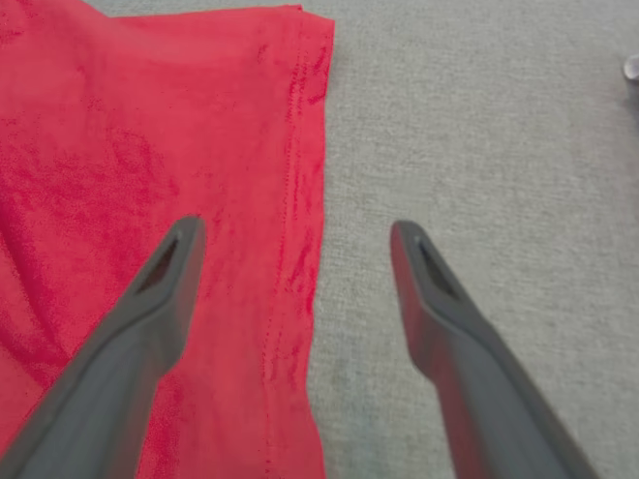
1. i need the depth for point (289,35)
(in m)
~0.219 m
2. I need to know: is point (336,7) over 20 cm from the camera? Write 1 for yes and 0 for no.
1
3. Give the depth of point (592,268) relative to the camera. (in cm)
~18.2 cm
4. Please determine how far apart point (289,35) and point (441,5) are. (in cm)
~11.1 cm
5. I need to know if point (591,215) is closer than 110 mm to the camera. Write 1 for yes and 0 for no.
0
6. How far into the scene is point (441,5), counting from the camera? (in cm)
~27.4 cm
